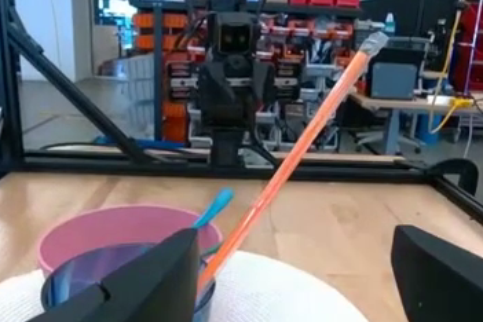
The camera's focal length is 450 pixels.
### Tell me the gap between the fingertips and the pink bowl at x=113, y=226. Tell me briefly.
The pink bowl is 351 mm away.

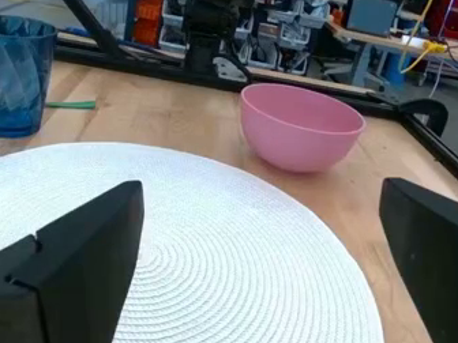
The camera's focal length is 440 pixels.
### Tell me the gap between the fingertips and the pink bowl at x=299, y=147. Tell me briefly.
The pink bowl is 371 mm away.

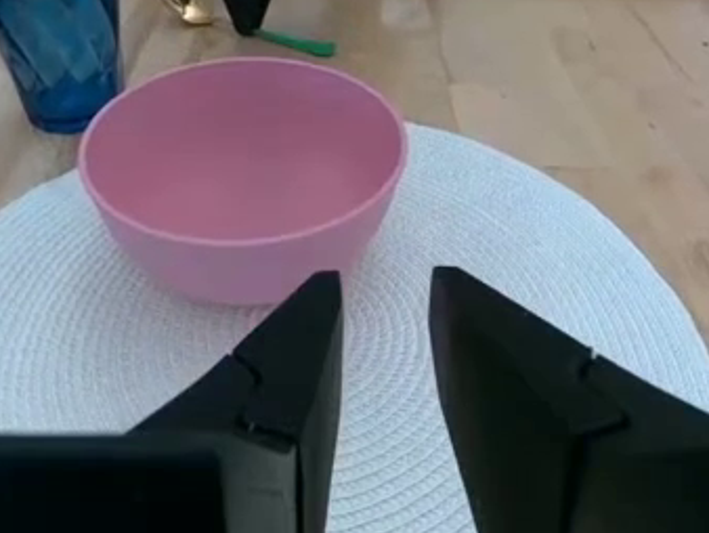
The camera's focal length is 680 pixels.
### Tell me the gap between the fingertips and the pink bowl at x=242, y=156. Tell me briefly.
The pink bowl is 285 mm away.

